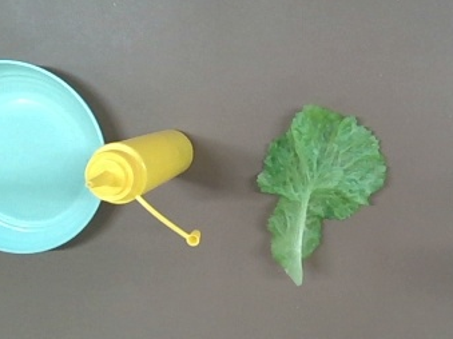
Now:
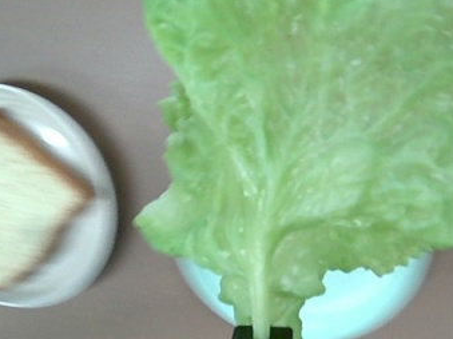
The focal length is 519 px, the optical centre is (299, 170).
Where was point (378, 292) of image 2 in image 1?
[62, 227]
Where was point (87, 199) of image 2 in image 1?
out of view
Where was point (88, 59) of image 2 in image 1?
out of view
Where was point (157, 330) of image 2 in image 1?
out of view
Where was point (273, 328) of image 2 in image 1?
on the gripper
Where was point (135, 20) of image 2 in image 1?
out of view
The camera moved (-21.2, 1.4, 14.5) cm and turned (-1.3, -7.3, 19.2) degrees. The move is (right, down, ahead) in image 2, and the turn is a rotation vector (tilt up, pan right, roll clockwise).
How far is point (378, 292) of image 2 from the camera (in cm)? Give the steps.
Match in image 1: (62, 227)
Lens distortion: small
Without the rotation = (62, 227) rotated by (1.3, 7.3, -19.2) degrees = (165, 273)
Parallax in x = 165 - 378 = -213 px
Pixels from centre = 165 - 299 = -134 px
Depth = (focal length * move right - pixels from centre * move ahead) / parallax = (519 * (-21.2) - (-134) * 14.5) / (-213) = (-11002.8 - (-1943)) / (-213) = -9059.8 / (-213) = 42.5 cm
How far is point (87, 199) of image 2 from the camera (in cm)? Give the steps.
Match in image 1: out of view, so can't triangulate
Depth by eye ≈ 42.8 cm
